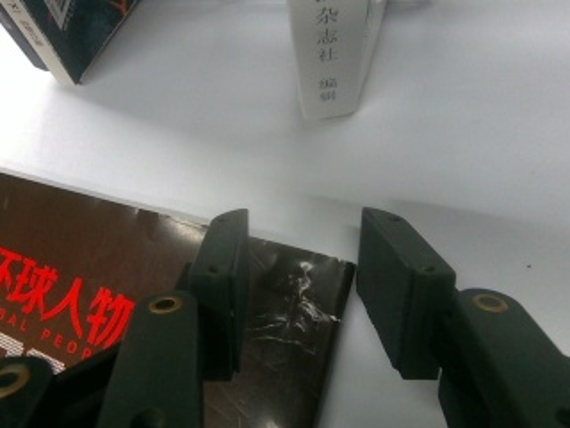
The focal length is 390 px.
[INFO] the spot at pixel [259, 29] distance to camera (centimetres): 15
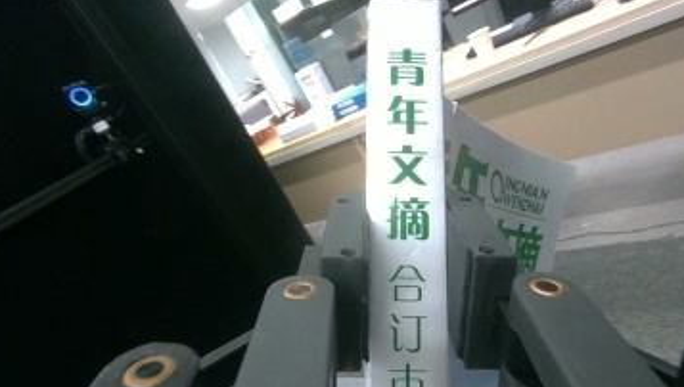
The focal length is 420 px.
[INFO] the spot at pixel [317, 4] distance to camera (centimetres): 465
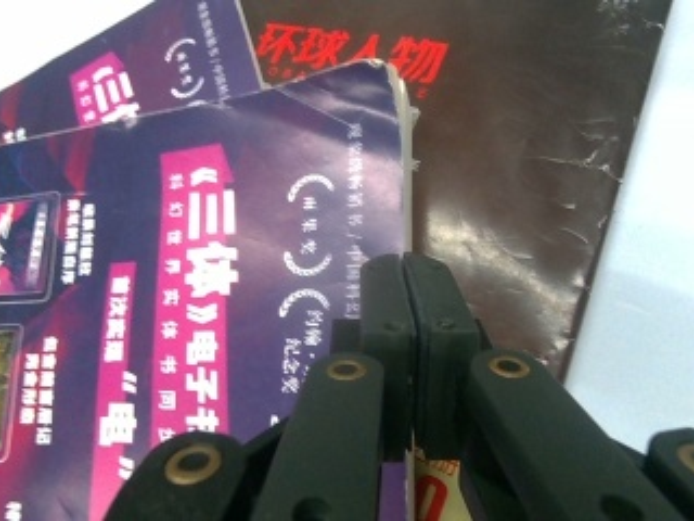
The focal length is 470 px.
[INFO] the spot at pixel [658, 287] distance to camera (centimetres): 12
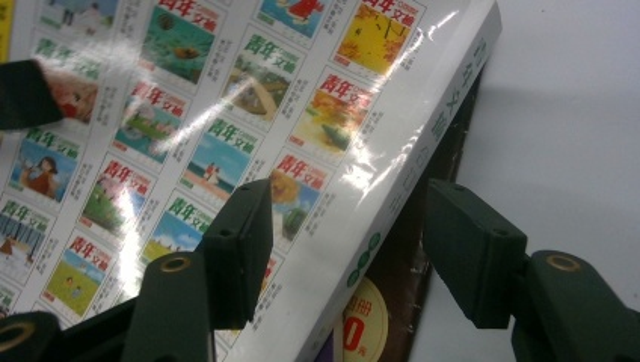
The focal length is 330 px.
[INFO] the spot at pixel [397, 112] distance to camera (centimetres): 11
